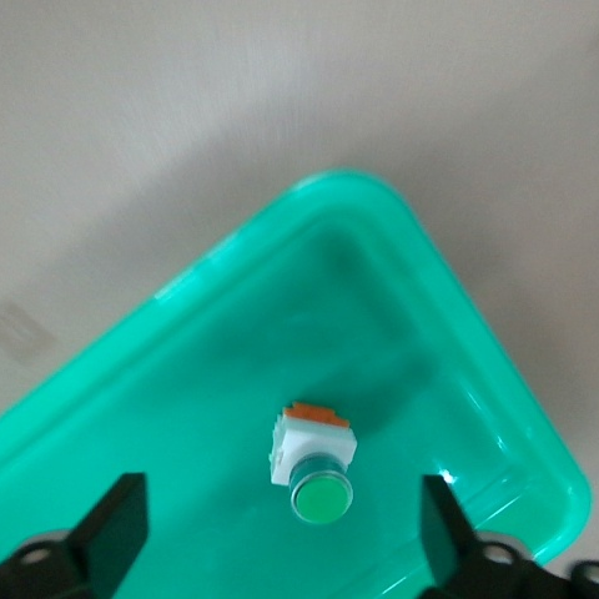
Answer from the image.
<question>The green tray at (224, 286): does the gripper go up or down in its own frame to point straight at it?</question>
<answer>up</answer>
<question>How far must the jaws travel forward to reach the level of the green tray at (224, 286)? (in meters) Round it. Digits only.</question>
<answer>0.08</answer>
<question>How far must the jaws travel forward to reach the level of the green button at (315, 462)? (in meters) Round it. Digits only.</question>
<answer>0.07</answer>
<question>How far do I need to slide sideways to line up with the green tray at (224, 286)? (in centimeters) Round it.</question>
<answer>left: 4</answer>
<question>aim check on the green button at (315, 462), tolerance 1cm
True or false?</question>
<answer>false</answer>
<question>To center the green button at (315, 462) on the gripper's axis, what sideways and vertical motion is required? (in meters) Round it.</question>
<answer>right: 0.01, then down: 0.02</answer>
